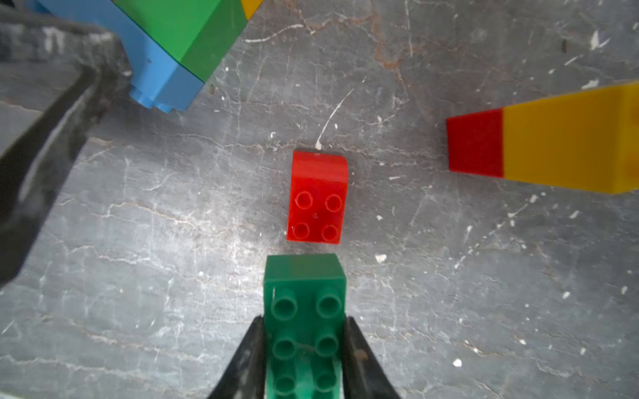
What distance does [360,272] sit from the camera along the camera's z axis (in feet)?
0.51

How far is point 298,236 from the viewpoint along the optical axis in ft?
0.40

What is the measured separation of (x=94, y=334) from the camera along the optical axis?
0.491ft

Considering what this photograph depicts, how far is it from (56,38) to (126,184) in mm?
85

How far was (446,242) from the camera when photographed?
15.6 cm

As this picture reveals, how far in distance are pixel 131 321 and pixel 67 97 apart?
0.14 metres

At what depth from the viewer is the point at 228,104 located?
0.420 feet

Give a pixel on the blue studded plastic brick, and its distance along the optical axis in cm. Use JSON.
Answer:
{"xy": [156, 79], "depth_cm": 9.6}

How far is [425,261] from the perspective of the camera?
158 mm

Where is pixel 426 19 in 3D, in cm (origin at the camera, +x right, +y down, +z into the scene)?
(6.8, -9.5, 12.7)

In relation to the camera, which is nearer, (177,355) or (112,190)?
(112,190)

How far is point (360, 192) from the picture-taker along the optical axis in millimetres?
144

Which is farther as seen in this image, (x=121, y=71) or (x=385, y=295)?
(x=385, y=295)

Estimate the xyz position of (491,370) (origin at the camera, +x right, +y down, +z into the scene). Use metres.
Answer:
(0.151, 0.130, 0.183)

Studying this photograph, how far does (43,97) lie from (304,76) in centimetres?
14.2

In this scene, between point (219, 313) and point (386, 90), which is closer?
point (386, 90)

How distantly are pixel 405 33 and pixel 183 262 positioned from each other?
18.7 cm

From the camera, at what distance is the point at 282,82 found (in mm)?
128
